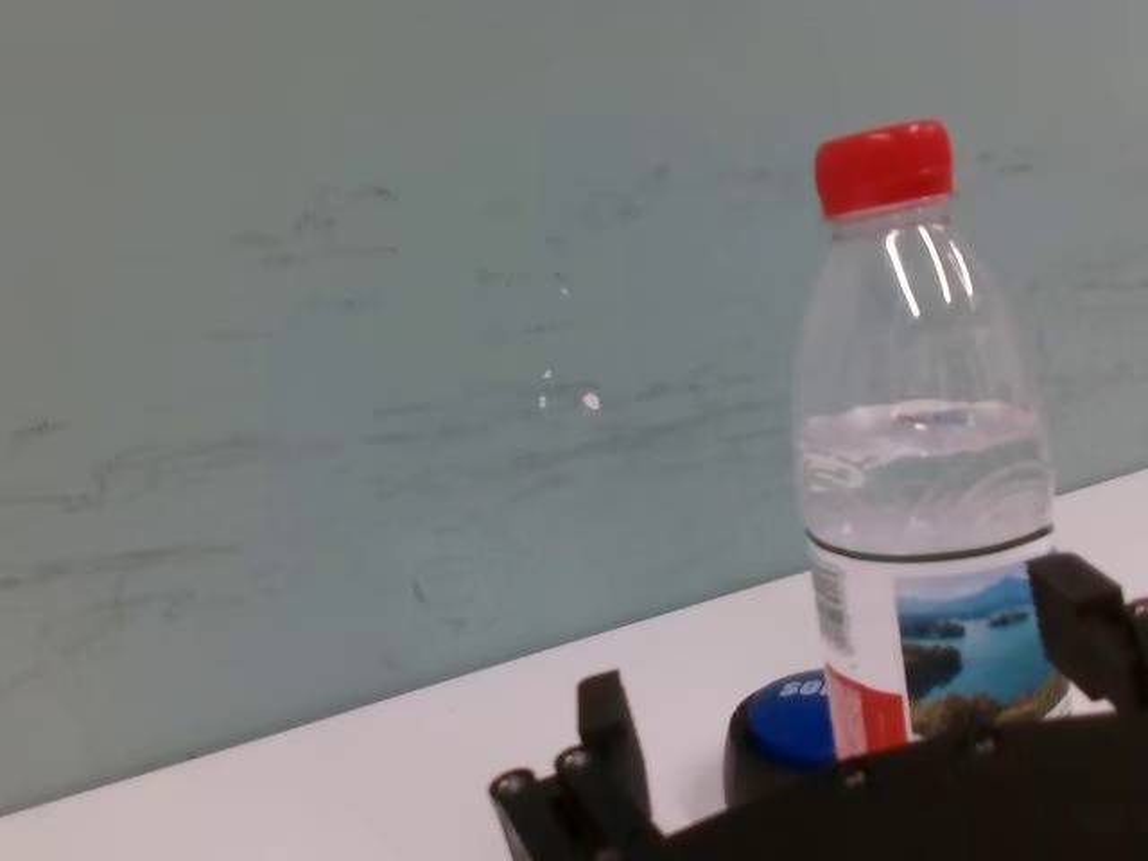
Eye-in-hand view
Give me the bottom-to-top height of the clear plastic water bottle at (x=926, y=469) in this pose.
22.4 centimeters.
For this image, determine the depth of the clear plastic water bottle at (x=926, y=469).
25.8 centimeters.
